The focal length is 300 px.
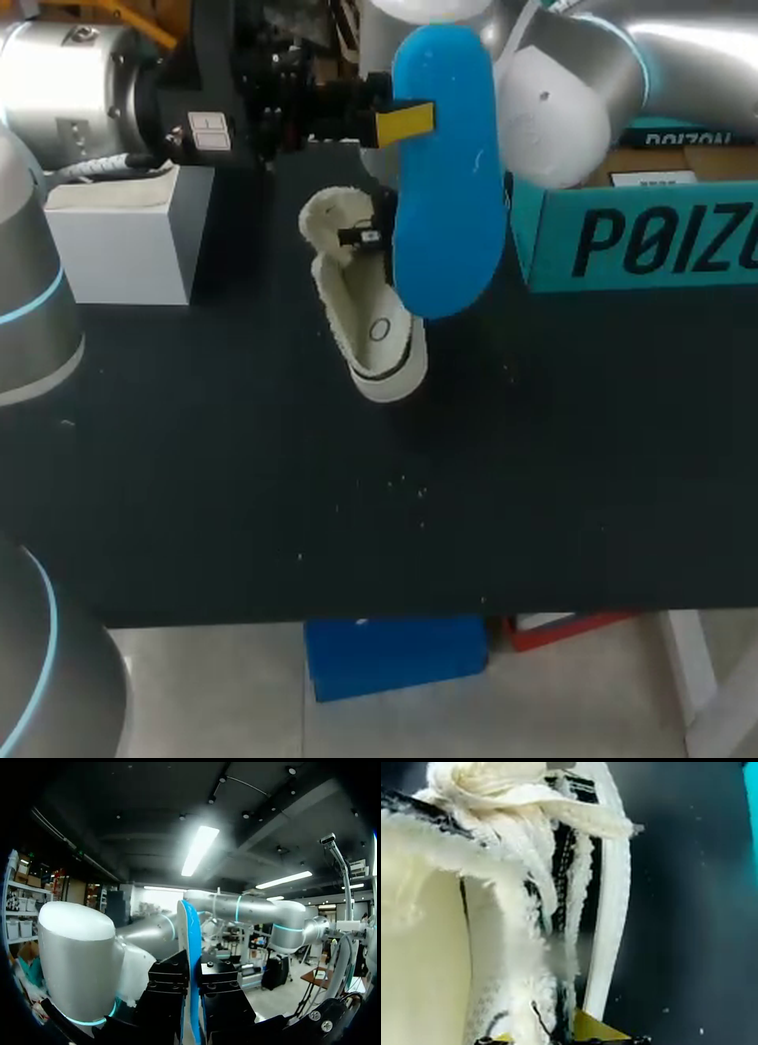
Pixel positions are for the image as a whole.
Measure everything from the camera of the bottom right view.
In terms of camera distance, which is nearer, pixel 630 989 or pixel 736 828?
pixel 630 989

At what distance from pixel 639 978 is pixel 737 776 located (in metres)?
0.210

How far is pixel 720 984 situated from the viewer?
0.209 meters

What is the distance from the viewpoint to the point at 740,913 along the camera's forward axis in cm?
21.8

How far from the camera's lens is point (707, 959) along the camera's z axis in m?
0.212

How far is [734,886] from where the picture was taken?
22.1 centimetres

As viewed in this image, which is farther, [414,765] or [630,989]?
[414,765]

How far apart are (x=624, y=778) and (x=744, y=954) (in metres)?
0.177

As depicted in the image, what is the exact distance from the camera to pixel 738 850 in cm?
22.5

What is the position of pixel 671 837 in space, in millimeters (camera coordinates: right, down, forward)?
(81, -52, 225)

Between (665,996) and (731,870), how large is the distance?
11.7 centimetres

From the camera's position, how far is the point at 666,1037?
0.202m

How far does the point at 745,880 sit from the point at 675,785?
10.1 cm

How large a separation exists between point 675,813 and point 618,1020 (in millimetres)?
169

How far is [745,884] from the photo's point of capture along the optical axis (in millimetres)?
221

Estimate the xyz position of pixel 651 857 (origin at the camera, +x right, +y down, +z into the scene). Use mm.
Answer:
(63, -35, 222)

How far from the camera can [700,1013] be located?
0.674 ft

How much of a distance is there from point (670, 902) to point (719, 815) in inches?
3.73

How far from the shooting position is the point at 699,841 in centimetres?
22.5

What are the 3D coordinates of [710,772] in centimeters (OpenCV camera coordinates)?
(13.1, -12.1, 23.5)
